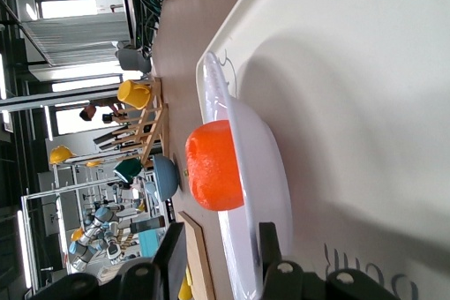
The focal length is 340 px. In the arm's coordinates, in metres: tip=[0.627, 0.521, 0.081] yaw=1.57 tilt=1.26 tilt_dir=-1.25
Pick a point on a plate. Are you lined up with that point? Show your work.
Plate: pixel (263, 159)
Spot straight below the gripper: (349, 205)
Error right in the image ≈ -0.039 m
Error up in the image ≈ 0.015 m
Image right, in the arm's axes = (cos(yaw), sin(yaw)) = (cos(1.57), sin(1.57)) = (0.001, 1.000)
Image up, in the arm's axes = (-sin(yaw), cos(yaw)) = (-1.000, 0.001)
Move = error right * image right + error up * image up = -0.039 * (0.001, 1.000) + 0.015 * (-1.000, 0.001) = (-0.015, -0.039) m
Target = tip + move = (0.627, 0.521) + (-0.015, -0.039) = (0.612, 0.482) m
Length of the move = sqrt((-0.015)^2 + (-0.039)^2) = 0.042 m
Lined up (within 0.02 m)? 0.042 >= 0.02, so no
